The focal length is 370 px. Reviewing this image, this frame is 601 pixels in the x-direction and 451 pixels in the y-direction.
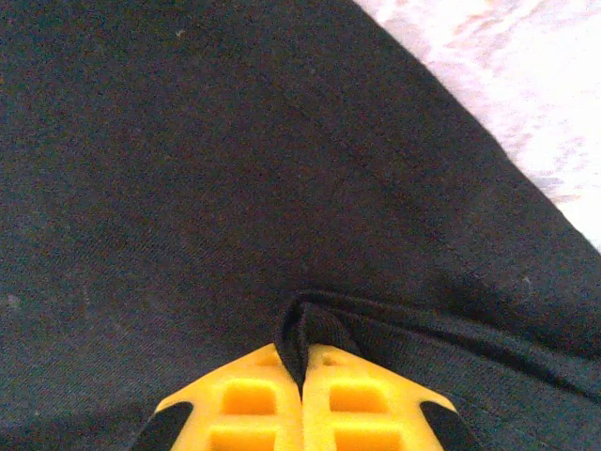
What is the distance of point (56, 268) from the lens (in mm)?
88

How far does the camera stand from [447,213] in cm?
7.9

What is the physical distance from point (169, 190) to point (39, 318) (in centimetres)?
4.9

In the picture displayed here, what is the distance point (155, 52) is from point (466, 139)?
6.7 centimetres

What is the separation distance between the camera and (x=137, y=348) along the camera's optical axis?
0.092 metres

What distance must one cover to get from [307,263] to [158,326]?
0.134 ft

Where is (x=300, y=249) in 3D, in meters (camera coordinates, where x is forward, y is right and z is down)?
(0.084, -0.001, 0.006)

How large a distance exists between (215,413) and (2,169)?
0.071m

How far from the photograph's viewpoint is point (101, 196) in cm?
8.4

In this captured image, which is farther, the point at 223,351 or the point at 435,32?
the point at 223,351

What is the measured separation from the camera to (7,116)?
7.9 centimetres

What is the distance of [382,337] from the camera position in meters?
0.085

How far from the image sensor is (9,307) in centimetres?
9.1

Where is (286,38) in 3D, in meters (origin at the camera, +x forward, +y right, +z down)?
(0.072, -0.003, -0.036)

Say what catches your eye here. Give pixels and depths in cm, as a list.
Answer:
- hem [470,268]: 8.0 cm

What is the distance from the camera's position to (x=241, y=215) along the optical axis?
0.083 meters
